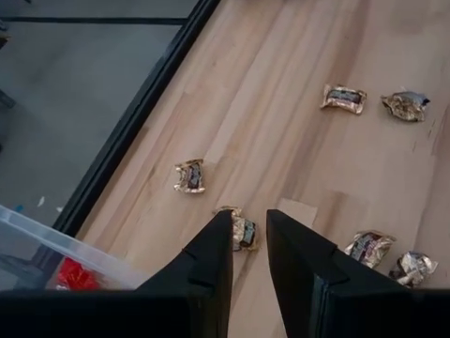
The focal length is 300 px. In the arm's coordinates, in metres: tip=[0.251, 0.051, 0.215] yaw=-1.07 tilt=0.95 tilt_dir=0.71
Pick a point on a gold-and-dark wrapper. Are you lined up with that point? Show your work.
Gold-and-dark wrapper: pixel (414, 267)
Spot straight below the gripper: (296, 310)
Error right in the image ≈ 0.105 m
Error up in the image ≈ 0.026 m
Image right, in the arm's axes = (cos(yaw), sin(yaw)) = (cos(-1.07), sin(-1.07)) = (0.480, -0.877)
Image up, in the arm's axes = (-sin(yaw), cos(yaw)) = (0.877, 0.480)
Move = error right × image right + error up × image up = 0.105 × (0.480, -0.877) + 0.026 × (0.877, 0.480) = (0.073, -0.080) m
New position = tip + move = (0.251, 0.051) + (0.073, -0.080) = (0.324, -0.029) m
Distance to move = √(0.073² + (-0.080)²) = 0.108 m
Lined up (within 0.02 m)? 0.108 ≥ 0.02, so no
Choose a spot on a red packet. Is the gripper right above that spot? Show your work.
Red packet: pixel (77, 278)
Spot straight below the gripper: (296, 310)
Error right in the image ≈ -0.249 m
Error up in the image ≈ 0.044 m
Image right, in the arm's axes = (cos(yaw), sin(yaw)) = (cos(-1.07), sin(-1.07)) = (0.480, -0.877)
Image up, in the arm's axes = (-sin(yaw), cos(yaw)) = (0.877, 0.480)
Move = error right × image right + error up × image up = -0.249 × (0.480, -0.877) + 0.044 × (0.877, 0.480) = (-0.081, 0.239) m
New position = tip + move = (0.251, 0.051) + (-0.081, 0.239) = (0.170, 0.290) m
Distance to move = √((-0.081)² + 0.239²) = 0.252 m
Lined up (within 0.02 m)? 0.252 ≥ 0.02, so no
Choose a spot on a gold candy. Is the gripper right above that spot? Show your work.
Gold candy: pixel (343, 98)
Spot straight below the gripper: (296, 310)
Error right in the image ≈ 0.091 m
Error up in the image ≈ 0.228 m
Image right, in the arm's axes = (cos(yaw), sin(yaw)) = (cos(-1.07), sin(-1.07)) = (0.480, -0.877)
Image up, in the arm's axes = (-sin(yaw), cos(yaw)) = (0.877, 0.480)
Move = error right × image right + error up × image up = 0.091 × (0.480, -0.877) + 0.228 × (0.877, 0.480) = (0.244, 0.030) m
New position = tip + move = (0.251, 0.051) + (0.244, 0.030) = (0.495, 0.081) m
Distance to move = √(0.244² + 0.030²) = 0.246 m
Lined up (within 0.02 m)? 0.246 ≥ 0.02, so no
